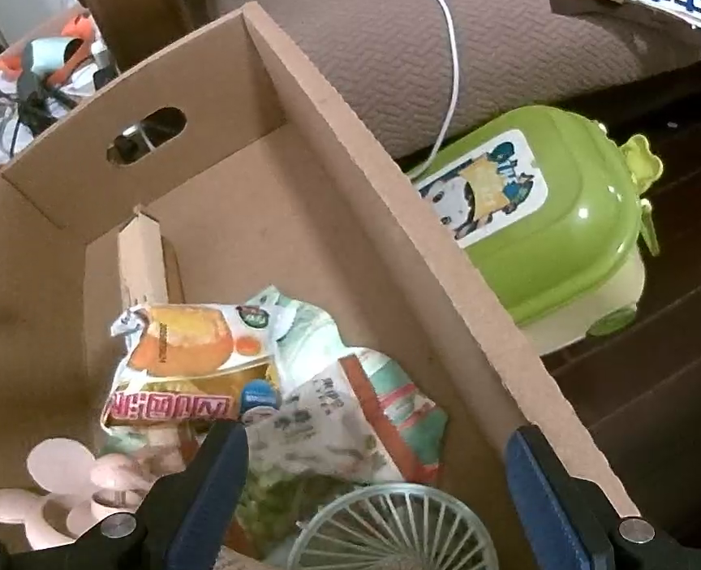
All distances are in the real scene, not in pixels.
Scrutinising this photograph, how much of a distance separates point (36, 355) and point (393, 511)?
9.47 inches

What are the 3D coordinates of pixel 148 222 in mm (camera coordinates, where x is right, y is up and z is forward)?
(-136, 43, 315)

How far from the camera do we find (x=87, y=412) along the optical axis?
0.294 meters

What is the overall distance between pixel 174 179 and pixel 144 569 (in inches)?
14.23

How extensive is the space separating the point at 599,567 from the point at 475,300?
88mm

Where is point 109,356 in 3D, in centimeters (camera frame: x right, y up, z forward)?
(-16.9, -4.9, 31.8)

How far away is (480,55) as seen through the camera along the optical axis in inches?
15.99

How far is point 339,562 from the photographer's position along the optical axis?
0.541ft

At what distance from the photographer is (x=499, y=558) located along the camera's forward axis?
189 mm

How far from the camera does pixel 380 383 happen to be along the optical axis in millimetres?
242

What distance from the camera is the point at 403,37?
16.22 inches

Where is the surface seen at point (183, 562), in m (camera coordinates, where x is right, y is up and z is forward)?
(-0.029, -0.046, 0.072)

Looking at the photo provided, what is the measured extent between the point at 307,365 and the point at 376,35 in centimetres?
31.7

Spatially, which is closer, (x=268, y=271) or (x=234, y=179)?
(x=268, y=271)

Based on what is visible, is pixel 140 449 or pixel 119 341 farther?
pixel 119 341

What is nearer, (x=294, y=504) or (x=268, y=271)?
(x=294, y=504)

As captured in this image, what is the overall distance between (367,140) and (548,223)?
0.766 ft

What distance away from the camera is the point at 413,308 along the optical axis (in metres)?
0.248

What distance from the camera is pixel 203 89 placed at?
1.112 ft

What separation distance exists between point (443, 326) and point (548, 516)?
105mm

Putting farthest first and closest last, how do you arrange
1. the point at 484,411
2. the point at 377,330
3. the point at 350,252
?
the point at 350,252 → the point at 377,330 → the point at 484,411

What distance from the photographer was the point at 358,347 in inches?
10.23

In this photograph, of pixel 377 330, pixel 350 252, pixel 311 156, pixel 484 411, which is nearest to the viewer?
pixel 484 411
